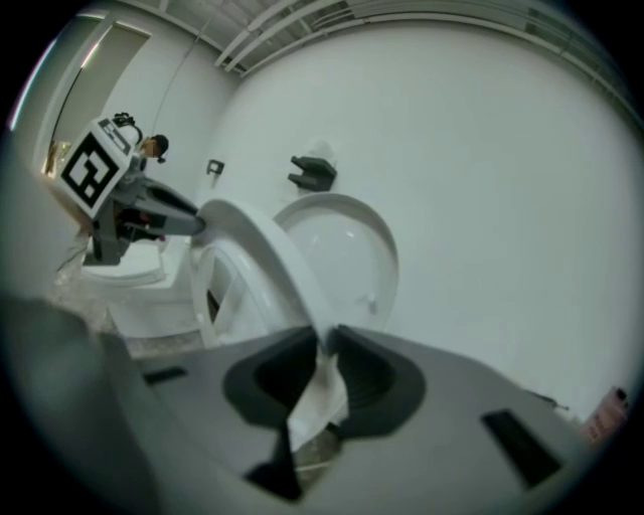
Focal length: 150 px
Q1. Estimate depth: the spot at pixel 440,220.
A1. Approx. 364mm.

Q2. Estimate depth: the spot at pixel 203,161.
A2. Approx. 1437mm.

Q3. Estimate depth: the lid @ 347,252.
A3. Approx. 309mm.

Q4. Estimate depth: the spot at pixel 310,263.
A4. Approx. 338mm.

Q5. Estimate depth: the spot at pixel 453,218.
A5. Approx. 345mm.

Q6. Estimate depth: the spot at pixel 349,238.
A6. Approx. 313mm.

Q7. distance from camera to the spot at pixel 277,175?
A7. Approx. 687mm.

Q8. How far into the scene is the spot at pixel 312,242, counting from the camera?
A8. Approx. 344mm.

